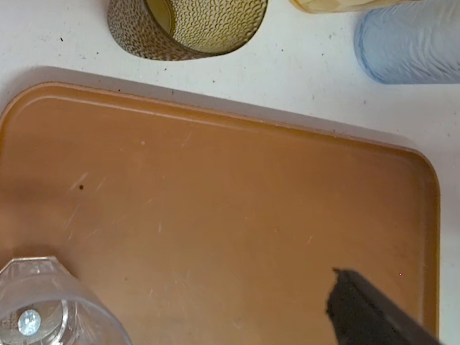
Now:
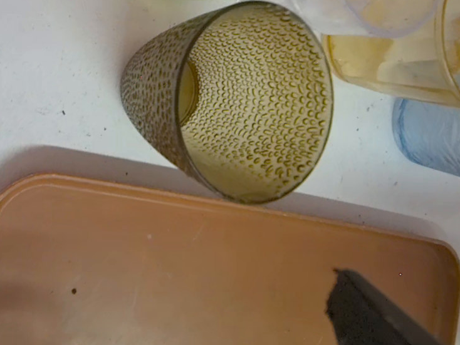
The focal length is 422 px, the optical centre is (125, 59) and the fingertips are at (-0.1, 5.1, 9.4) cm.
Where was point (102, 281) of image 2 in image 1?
[105, 179]
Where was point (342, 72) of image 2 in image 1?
out of view
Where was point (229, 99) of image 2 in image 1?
[197, 15]
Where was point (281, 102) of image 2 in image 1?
out of view
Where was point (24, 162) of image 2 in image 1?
[31, 79]
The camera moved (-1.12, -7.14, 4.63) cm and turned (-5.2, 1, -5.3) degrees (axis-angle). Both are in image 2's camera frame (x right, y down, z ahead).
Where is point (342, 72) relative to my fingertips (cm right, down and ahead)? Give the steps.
In image 1: out of view, so can't triangulate
Estimated depth ≈ 30.0 cm
Right of the camera = (x − centre x) × depth / focal length = (342 − 125) × 30.0 / 422 = 15.4 cm
Down from the camera = (y − centre y) × depth / focal length = (72 − 59) × 30.0 / 422 = 0.9 cm
Offset = (right, down, depth) − fingertips = (15.4, 0.9, 30.0) − (-0.1, 5.1, 9.4) = (15.5, -4.2, 20.6) cm
Would closing now pinch that exact spot? no
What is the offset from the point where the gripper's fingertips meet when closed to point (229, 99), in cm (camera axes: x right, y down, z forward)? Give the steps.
In image 1: (197, 15)
Lens distortion: small
With the camera's turn undone = (197, 15) rotated by (5.2, -1, 5.3) degrees = (196, -17)
Disparity in y = -17 − 99 = -116 px
Pixels from centre = -17 − 59 = -76 px
Depth = (focal length × move down − pixels from centre × move ahead) / disparity = (422 × (-7.14) − (-76) × 4.63) / (-116) = (-3013.08 − (-351.88)) / (-116) = -2661.2 / (-116) = 22.9 cm
Right of the camera ≈ 5.6 cm
Down from the camera ≈ 2.0 cm
Offset = (right, down, depth) − fingertips = (5.6, 2.0, 22.9) − (-0.1, 5.1, 9.4) = (5.7, -3.1, 13.5) cm
Would closing now pinch that exact spot? no
